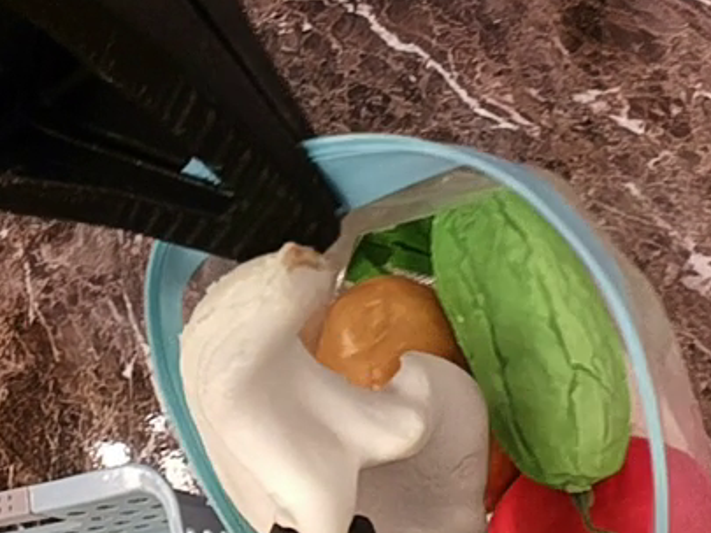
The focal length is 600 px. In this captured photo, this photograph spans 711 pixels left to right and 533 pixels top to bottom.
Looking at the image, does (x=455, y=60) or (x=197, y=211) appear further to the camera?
(x=455, y=60)

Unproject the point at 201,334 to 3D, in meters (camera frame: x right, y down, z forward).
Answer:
(-0.024, 0.011, 0.091)

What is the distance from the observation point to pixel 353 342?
0.188 metres

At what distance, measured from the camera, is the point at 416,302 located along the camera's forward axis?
18.9 centimetres

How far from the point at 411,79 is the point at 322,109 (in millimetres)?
56

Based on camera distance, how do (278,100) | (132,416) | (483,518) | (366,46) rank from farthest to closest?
1. (366,46)
2. (132,416)
3. (483,518)
4. (278,100)

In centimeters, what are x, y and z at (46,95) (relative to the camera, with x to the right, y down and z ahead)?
(-5.7, -3.1, 9.7)

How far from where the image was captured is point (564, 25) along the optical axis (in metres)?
0.334

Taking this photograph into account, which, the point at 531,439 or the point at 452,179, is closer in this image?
the point at 452,179

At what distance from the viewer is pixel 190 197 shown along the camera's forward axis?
9.3 centimetres

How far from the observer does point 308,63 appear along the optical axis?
36.8 centimetres

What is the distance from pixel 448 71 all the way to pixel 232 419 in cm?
29.5

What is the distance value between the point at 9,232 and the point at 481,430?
1.230ft

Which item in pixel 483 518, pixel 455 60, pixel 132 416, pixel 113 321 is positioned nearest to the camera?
pixel 483 518

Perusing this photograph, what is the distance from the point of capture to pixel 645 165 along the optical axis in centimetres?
28.4

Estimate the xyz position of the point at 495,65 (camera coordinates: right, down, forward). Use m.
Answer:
(0.083, -0.117, 0.333)

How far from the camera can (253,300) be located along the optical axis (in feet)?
0.290

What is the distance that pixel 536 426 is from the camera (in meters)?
0.139

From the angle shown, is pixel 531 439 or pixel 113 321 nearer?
pixel 531 439

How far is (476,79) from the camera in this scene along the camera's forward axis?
331mm

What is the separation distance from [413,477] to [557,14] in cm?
32.1

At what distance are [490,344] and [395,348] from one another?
37 millimetres

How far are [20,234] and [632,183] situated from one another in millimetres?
382
